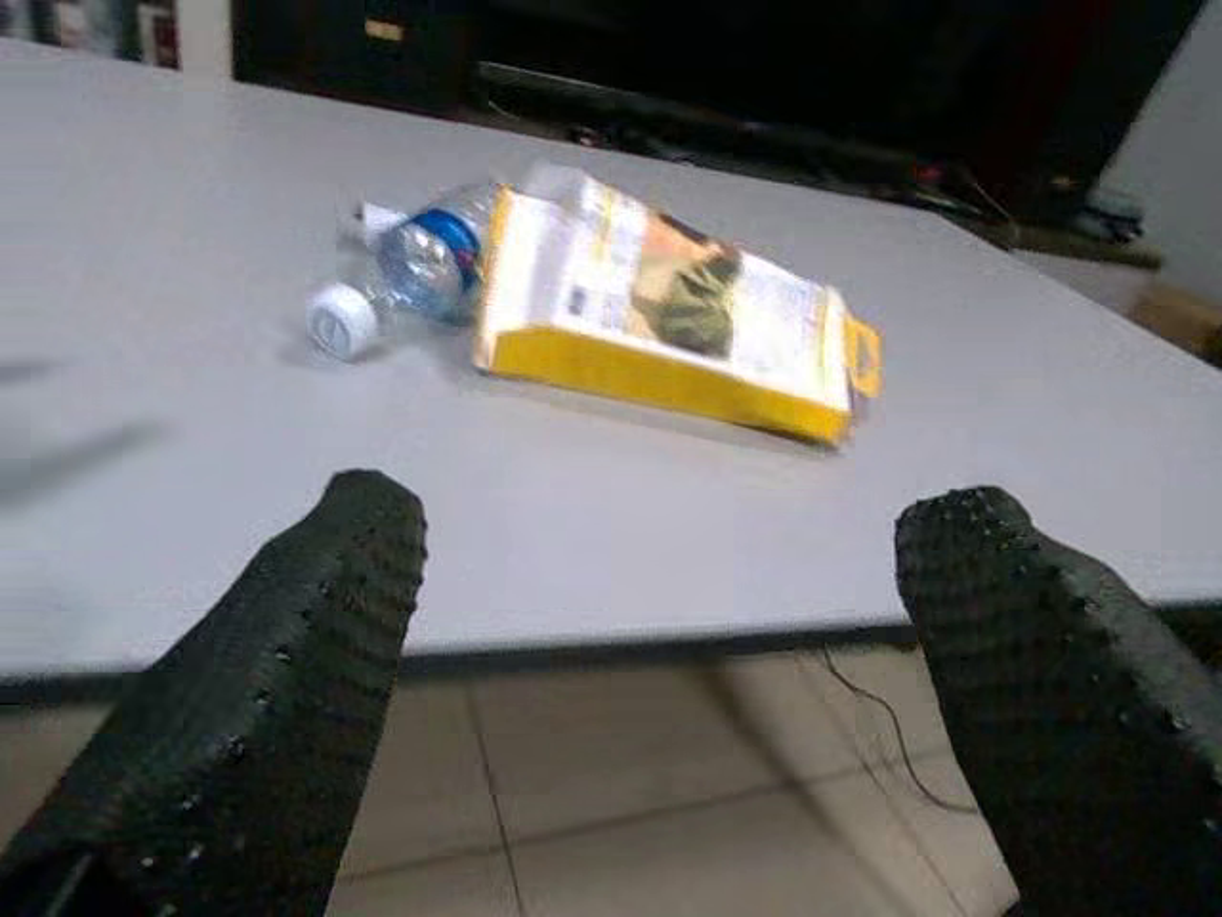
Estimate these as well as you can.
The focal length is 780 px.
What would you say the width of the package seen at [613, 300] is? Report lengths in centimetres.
8.9 cm
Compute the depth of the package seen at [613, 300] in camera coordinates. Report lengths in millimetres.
361 mm
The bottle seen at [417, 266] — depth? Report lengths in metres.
0.376 m
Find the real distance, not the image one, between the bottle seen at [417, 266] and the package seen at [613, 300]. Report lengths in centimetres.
9.8 cm
